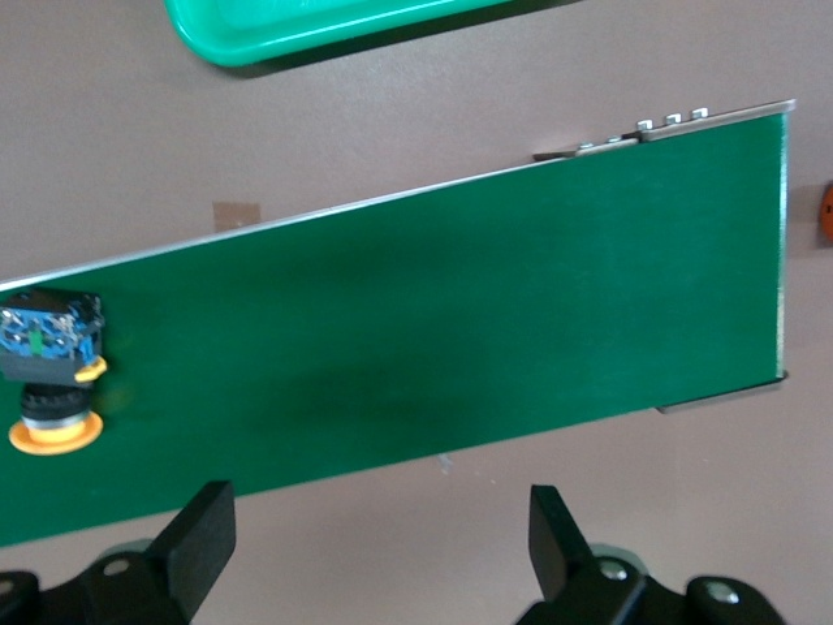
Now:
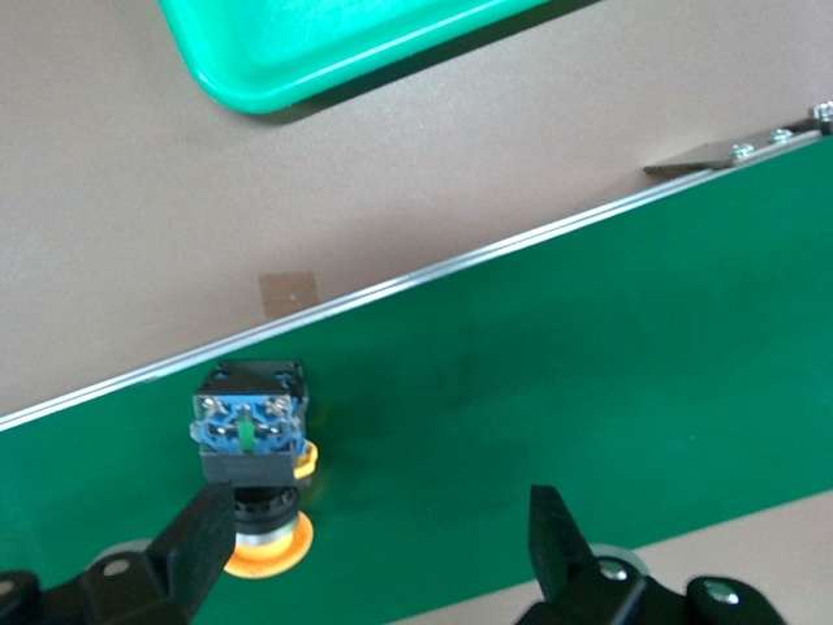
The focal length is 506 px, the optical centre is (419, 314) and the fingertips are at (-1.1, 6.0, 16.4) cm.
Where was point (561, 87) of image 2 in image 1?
[473, 81]
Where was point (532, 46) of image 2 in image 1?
[453, 44]
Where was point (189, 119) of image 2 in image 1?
[167, 62]
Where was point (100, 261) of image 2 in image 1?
[76, 171]
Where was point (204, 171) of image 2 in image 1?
[175, 107]
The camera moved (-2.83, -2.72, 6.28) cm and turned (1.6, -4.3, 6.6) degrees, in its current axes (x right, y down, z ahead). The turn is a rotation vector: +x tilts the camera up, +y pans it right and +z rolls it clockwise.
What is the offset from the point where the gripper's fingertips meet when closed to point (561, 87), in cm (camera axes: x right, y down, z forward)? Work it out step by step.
Match in image 1: (473, 81)
Lens distortion: small
With the camera's turn undone = (473, 81) rotated by (-1.6, 4.3, -6.6) degrees = (484, 89)
Shift in x = 484 − 561 = -77 px
Pixels from centre = 484 − 419 = 65 px
Depth = (focal length × move right − pixels from centre × move ahead) ÷ shift = (506 × (-2.83) − 65 × 6.28) ÷ (-77) = (-1431.98 − 408.2) ÷ (-77) = -1840.18 ÷ (-77) = 23.9 cm
Right of the camera = (x − centre x) × depth ÷ focal length = (561 − 419) × 23.9 ÷ 506 = 6.7 cm
Down from the camera = (y − centre y) × depth ÷ focal length = (87 − 314) × 23.9 ÷ 506 = -10.7 cm
Offset = (right, down, depth) − fingertips = (6.7, -10.7, 23.9) − (-1.1, 6.0, 16.4) = (7.8, -16.7, 7.5) cm
Between the fingers? no
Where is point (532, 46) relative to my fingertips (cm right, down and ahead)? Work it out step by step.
Match in image 1: (453, 44)
Lens distortion: small
With the camera's turn undone = (453, 44) rotated by (-1.6, 4.3, -6.6) degrees = (460, 56)
Shift in x = 460 − 532 = -72 px
Pixels from centre = 460 − 419 = 41 px
Depth = (focal length × move right − pixels from centre × move ahead) ÷ shift = (506 × (-2.83) − 41 × 6.28) ÷ (-72) = (-1431.98 − 257.48) ÷ (-72) = -1689.46 ÷ (-72) = 23.5 cm
Right of the camera ≈ 5.3 cm
Down from the camera ≈ -12.6 cm
Offset = (right, down, depth) − fingertips = (5.3, -12.6, 23.5) − (-1.1, 6.0, 16.4) = (6.4, -18.6, 7.1) cm
Between the fingers? no
